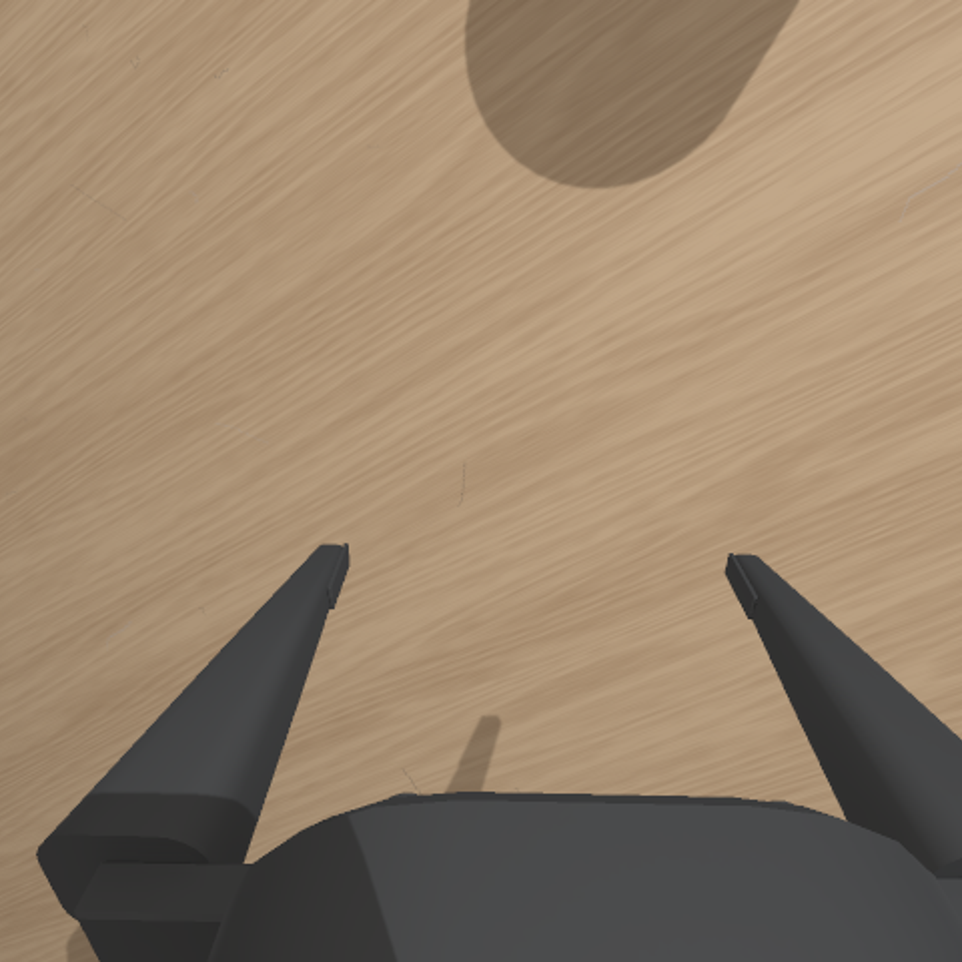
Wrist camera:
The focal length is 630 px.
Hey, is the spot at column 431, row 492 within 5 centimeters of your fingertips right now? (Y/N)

N.

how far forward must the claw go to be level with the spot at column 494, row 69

12.9 centimeters.

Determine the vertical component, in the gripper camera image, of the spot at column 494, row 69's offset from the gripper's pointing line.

9.7 centimeters up.

